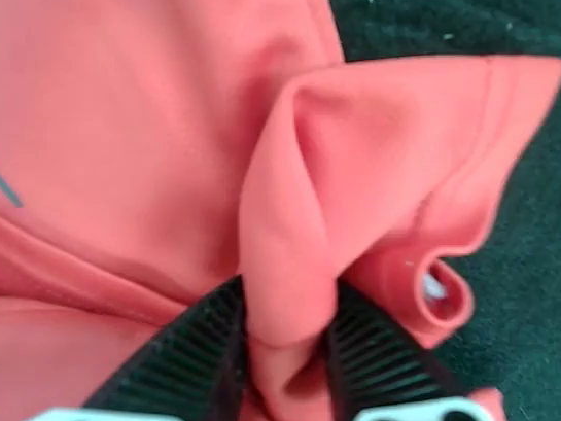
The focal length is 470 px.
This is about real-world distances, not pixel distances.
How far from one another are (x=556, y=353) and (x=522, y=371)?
0.039 ft

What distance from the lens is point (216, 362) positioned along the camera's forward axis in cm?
9.4

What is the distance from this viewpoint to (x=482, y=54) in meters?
0.103

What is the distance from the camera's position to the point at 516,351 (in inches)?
5.73

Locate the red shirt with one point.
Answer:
(125,114)

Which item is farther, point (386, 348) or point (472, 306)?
point (472, 306)

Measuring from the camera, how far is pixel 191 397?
0.280ft

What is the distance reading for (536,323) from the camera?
13.9cm

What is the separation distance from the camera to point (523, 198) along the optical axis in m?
0.120

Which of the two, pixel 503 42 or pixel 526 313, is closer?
pixel 503 42

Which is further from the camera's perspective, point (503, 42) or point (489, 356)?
point (489, 356)

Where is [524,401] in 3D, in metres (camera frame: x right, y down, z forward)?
(0.082, 0.064, 0.156)

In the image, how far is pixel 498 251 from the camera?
128 millimetres

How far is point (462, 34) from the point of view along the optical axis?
103 millimetres

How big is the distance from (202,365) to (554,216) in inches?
3.79

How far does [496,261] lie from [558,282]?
0.063 feet

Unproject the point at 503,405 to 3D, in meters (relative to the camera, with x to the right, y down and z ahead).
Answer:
(0.075, 0.066, 0.157)

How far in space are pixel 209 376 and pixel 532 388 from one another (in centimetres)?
11.7
